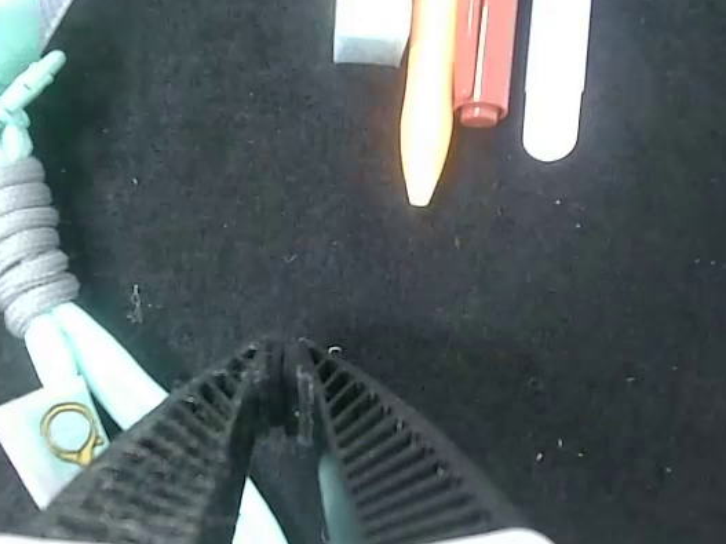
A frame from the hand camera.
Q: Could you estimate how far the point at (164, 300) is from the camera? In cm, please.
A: 14.9 cm
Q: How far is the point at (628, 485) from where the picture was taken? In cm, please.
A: 15.3 cm
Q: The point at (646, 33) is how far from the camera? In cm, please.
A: 15.8 cm
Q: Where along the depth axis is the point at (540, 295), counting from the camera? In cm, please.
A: 15.5 cm
